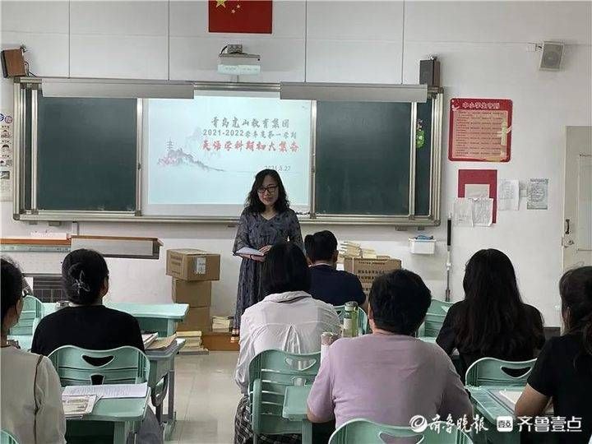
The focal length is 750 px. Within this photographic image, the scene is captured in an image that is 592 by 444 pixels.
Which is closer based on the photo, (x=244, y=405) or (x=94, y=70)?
(x=244, y=405)

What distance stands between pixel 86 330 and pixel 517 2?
17.6 ft

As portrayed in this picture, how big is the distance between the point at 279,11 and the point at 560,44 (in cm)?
250

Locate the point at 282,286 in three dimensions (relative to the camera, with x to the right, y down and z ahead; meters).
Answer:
(-0.06, 0.26, 3.04)

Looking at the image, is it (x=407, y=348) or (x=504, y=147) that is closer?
(x=407, y=348)

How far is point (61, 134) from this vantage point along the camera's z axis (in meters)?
6.44

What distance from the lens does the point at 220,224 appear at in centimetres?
654

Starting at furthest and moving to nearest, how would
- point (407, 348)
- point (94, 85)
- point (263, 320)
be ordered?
point (94, 85) > point (263, 320) > point (407, 348)

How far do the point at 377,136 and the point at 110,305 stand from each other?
319cm

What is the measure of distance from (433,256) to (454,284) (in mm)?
310

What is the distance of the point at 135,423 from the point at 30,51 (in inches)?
188

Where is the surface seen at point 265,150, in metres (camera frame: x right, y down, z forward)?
(-0.26, -0.62, 6.50)

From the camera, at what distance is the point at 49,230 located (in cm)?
648

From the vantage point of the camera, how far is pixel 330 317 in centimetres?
302

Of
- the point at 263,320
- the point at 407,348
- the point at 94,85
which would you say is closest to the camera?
the point at 407,348

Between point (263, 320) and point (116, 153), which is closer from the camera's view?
point (263, 320)

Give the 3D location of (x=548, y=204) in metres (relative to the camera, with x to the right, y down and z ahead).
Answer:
(2.28, -0.16, 6.73)

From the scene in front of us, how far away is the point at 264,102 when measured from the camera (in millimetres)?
6484

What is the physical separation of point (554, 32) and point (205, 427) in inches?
185

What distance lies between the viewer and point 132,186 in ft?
21.2

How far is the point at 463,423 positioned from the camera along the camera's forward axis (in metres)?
2.12

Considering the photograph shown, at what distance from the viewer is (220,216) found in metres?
6.52

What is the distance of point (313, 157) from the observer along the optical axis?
6.52 metres
